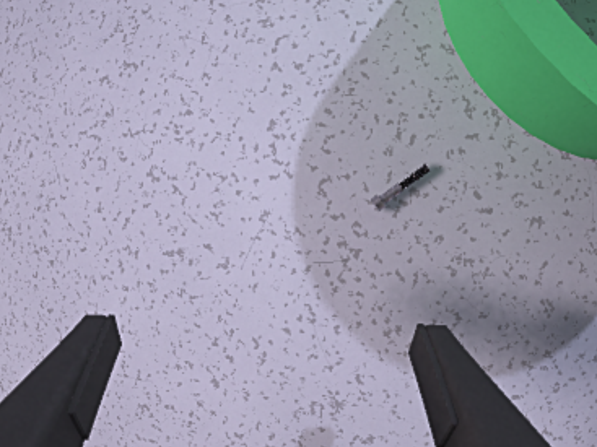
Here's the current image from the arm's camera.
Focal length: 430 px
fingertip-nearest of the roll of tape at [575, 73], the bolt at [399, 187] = The bolt.
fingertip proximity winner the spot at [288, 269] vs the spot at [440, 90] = The spot at [288, 269].
